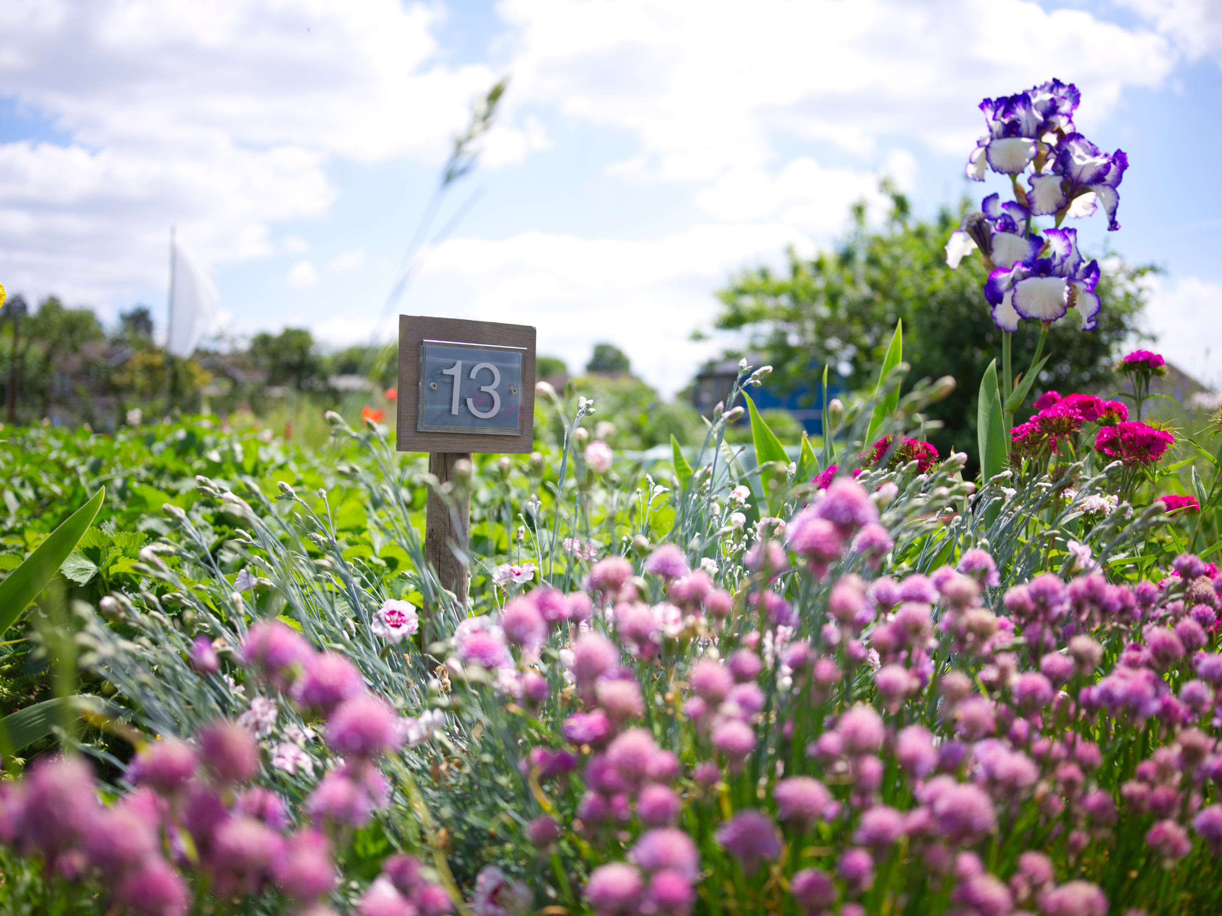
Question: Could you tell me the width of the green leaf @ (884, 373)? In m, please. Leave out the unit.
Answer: 0.024

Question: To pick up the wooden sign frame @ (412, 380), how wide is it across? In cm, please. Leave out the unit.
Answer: 16.4

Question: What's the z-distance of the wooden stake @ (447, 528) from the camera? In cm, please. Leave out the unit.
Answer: 100.3

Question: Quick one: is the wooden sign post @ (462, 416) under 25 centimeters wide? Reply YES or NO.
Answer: YES

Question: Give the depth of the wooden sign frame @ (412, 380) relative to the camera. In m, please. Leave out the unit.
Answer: 0.989

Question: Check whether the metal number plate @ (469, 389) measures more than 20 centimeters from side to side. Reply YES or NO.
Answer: NO

